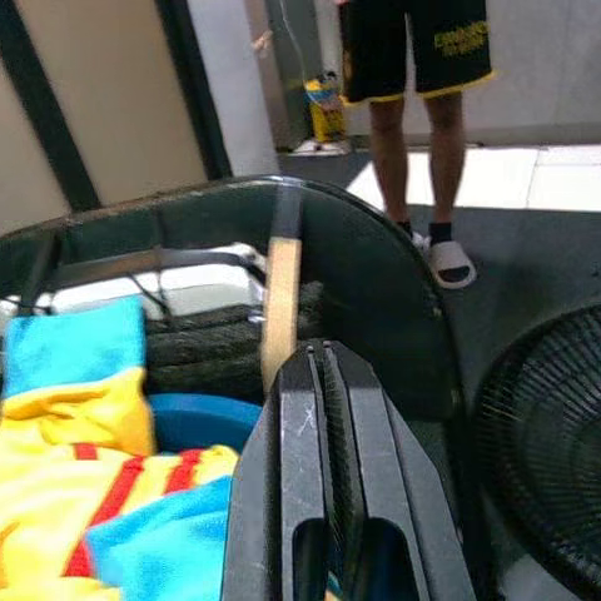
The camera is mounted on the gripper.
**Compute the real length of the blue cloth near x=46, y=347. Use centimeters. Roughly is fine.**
It's about 9 centimetres long.

